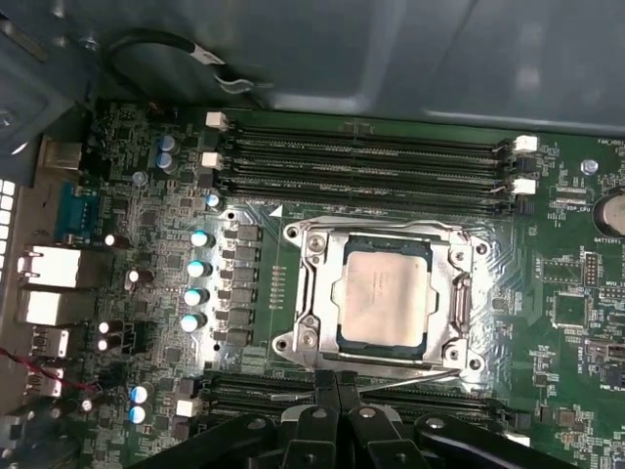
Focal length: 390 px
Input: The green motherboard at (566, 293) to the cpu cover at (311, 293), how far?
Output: 12.6 centimeters
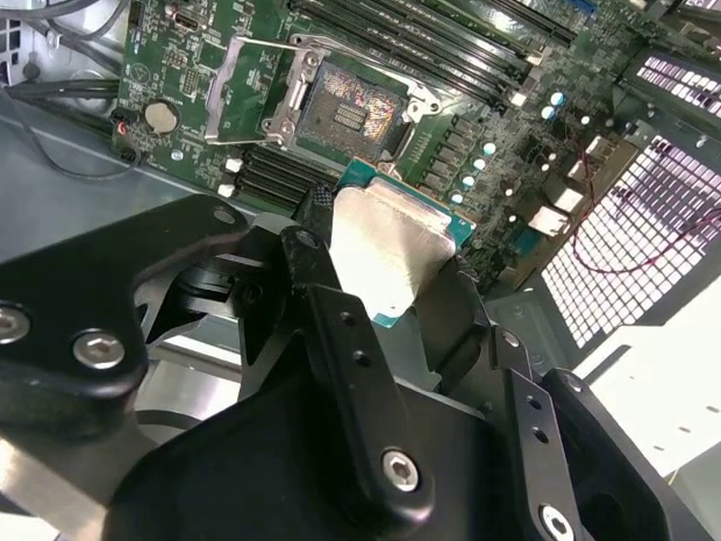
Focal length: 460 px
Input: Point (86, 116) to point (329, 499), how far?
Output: 34.3 centimeters
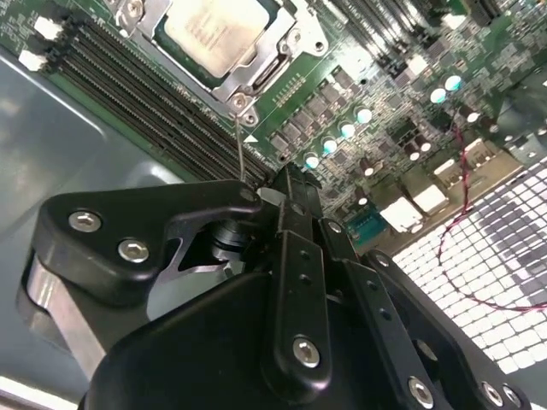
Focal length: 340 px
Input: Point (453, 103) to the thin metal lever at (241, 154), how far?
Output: 12.8 centimeters
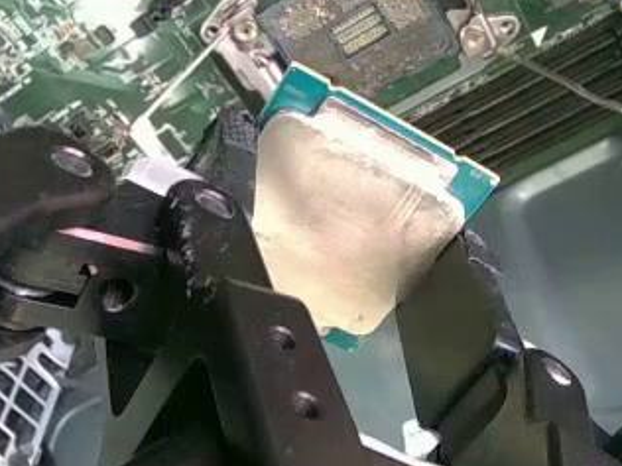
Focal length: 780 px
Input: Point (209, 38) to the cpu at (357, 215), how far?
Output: 17.0 centimeters
